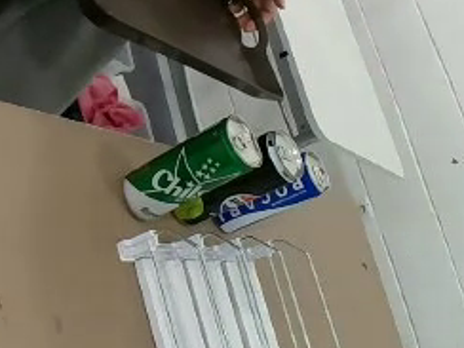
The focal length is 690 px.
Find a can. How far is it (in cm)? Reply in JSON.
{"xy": [225, 151], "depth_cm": 58.1}
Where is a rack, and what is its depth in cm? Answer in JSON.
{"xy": [238, 309], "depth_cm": 73.2}
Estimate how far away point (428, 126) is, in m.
2.193
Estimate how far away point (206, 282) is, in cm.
69.3
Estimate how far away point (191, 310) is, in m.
0.653
